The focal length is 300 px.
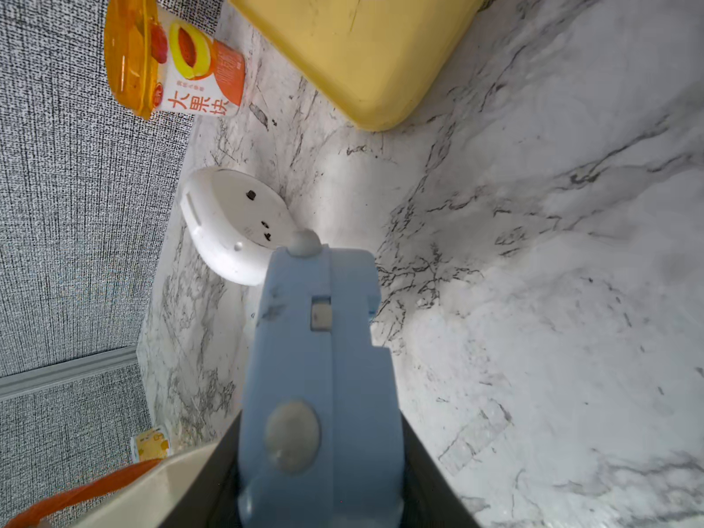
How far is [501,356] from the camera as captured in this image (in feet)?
0.541

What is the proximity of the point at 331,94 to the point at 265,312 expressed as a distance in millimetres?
187

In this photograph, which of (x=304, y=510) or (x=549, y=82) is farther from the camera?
(x=549, y=82)

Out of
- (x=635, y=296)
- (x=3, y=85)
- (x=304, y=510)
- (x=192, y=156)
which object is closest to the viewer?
(x=304, y=510)

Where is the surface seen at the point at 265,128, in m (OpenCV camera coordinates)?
(-0.089, -0.128, 0.290)

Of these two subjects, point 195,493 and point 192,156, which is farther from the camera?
point 192,156

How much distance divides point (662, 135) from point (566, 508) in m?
0.156

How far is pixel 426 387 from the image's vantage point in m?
0.195

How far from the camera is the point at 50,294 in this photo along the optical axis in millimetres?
512

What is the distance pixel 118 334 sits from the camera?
0.719 meters

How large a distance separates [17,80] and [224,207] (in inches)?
12.46

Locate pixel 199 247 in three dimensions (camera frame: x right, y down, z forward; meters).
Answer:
(-0.106, -0.011, 0.195)

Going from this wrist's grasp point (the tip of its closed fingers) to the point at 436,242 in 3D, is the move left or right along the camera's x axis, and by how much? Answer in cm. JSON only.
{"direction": "right", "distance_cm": 5.8}

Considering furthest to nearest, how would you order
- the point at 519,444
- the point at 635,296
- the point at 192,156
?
the point at 192,156, the point at 519,444, the point at 635,296

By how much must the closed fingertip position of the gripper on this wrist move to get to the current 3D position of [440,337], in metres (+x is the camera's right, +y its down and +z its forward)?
(0.061, -0.007, 0.089)

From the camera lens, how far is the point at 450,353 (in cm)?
18.2

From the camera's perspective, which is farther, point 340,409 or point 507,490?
point 507,490

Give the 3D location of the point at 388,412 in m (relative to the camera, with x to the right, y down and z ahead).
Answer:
(0.008, 0.032, 0.070)

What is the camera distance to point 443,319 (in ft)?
0.601

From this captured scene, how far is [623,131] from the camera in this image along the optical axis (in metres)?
0.129

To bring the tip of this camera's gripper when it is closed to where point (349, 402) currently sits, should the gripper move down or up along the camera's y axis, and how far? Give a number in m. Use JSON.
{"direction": "up", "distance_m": 0.019}

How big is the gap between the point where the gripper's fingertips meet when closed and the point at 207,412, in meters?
0.461

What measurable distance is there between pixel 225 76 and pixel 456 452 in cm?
35.7

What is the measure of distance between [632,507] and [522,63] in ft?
0.615

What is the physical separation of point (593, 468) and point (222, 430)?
430 millimetres

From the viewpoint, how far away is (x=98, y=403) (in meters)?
0.712

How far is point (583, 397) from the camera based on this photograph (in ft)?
0.476
